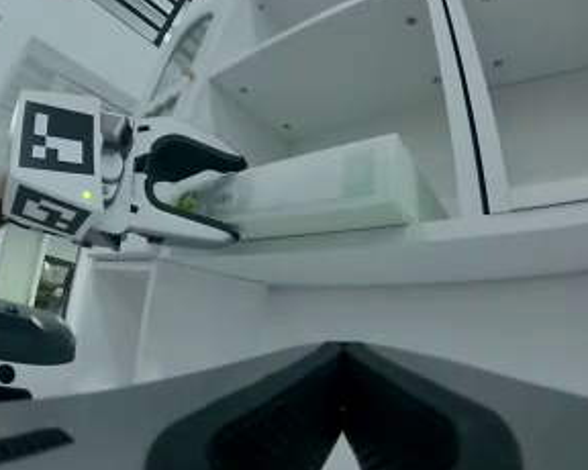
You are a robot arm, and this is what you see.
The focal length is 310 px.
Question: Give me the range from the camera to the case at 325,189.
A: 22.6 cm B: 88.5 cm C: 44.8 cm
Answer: A

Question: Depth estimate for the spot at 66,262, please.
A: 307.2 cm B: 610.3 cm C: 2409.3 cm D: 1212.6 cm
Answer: B

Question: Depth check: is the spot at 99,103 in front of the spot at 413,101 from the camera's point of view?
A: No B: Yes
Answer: B

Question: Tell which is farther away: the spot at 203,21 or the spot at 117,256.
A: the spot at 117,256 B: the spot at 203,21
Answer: B

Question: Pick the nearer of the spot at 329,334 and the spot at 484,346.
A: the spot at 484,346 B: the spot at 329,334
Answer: A

